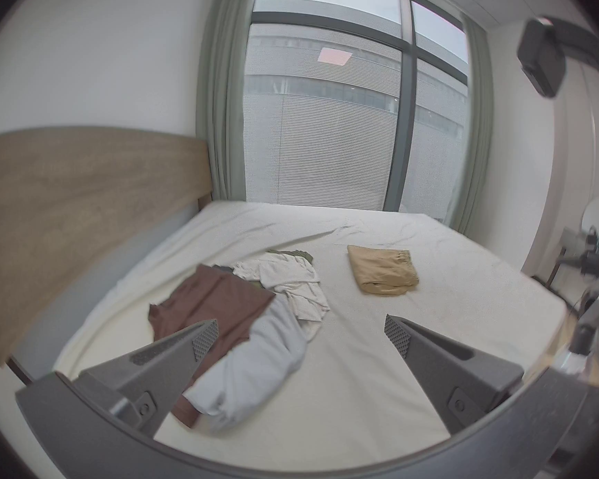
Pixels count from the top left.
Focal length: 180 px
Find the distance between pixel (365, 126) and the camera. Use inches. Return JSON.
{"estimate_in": 52}
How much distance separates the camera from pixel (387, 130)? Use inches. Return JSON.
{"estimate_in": 53}
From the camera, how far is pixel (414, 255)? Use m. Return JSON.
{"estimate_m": 0.75}
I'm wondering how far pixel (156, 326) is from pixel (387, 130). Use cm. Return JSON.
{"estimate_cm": 191}
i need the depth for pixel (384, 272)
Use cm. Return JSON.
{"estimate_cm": 55}
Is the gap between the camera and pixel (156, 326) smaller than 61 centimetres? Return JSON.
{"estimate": true}
